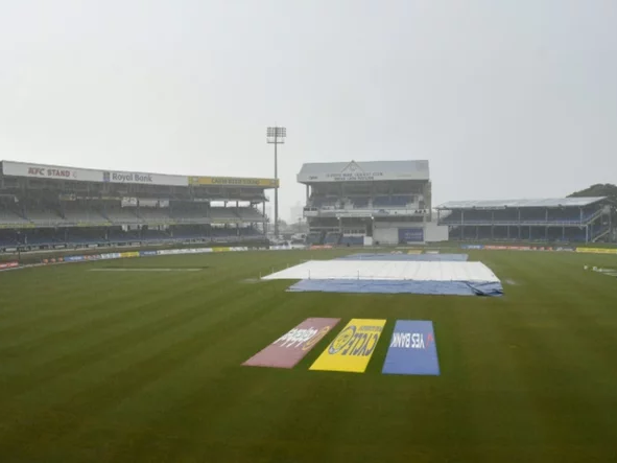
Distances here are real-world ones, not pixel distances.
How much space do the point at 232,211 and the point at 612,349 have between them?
67046 mm

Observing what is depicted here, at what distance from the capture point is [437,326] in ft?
58.2

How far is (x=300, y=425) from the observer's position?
9.42 m

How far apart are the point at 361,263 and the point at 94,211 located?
38561 millimetres

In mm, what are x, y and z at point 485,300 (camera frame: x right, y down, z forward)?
(8260, 3208, 23213)

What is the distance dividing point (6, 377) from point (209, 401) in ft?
19.1

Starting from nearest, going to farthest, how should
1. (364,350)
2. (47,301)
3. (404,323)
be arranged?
(364,350)
(404,323)
(47,301)

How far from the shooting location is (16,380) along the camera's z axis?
12.3 meters

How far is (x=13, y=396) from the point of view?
11229 millimetres

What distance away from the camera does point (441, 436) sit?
29.1 ft

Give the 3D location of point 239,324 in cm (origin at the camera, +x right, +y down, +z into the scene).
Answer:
(-255, 344, 1845)

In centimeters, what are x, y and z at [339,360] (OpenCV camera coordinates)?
(87, 355, 1378)

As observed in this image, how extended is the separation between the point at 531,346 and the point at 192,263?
33949 millimetres

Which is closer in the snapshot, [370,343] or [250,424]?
[250,424]

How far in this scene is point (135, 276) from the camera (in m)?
34.7

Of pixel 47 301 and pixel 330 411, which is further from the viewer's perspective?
pixel 47 301

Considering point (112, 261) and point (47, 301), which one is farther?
point (112, 261)

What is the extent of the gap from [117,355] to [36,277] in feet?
82.2

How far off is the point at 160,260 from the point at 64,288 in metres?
19.9

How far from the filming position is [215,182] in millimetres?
69961

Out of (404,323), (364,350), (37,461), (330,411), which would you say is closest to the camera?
(37,461)

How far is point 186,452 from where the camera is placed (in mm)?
8384

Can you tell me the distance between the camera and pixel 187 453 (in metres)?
8.35
